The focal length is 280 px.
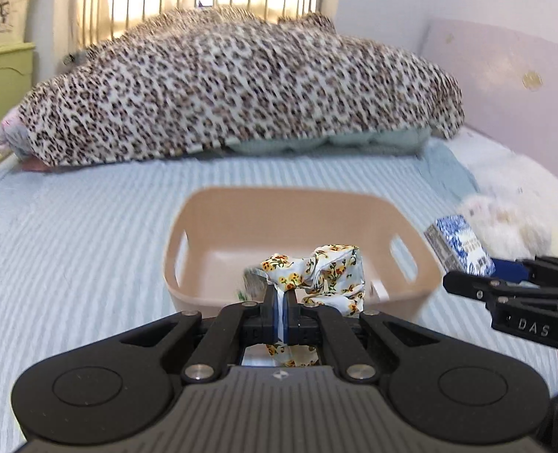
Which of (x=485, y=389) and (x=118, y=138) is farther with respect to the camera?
(x=118, y=138)

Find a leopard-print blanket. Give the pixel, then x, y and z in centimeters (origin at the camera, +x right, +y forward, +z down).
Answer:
(243,88), at (-8.6, 61.2, -33.7)

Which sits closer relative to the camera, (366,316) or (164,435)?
(164,435)

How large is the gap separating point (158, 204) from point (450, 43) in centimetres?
152.9

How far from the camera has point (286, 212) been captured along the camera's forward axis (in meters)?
0.407

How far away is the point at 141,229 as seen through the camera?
452 mm

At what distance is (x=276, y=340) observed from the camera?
0.097 meters

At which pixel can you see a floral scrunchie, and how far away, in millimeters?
(328, 272), 149 millimeters

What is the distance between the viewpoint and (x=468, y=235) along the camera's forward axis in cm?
19.3

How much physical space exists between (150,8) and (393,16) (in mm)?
1534

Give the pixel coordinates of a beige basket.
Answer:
(422,276)

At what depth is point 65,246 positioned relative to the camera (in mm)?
386

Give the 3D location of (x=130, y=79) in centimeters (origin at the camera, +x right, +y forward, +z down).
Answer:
(-39.9, 58.1, -39.2)

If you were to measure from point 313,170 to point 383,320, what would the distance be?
2.093 ft

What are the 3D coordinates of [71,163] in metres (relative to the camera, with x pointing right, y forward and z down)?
(-0.580, 0.593, -0.175)

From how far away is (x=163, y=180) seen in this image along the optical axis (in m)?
0.605

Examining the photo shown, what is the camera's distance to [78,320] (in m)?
0.284

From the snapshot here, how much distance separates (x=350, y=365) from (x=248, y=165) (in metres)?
0.658

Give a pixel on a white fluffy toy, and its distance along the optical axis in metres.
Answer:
(502,221), 0.419 metres

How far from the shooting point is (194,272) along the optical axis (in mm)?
363

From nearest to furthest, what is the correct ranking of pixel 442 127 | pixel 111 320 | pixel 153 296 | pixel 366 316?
pixel 366 316 → pixel 111 320 → pixel 153 296 → pixel 442 127
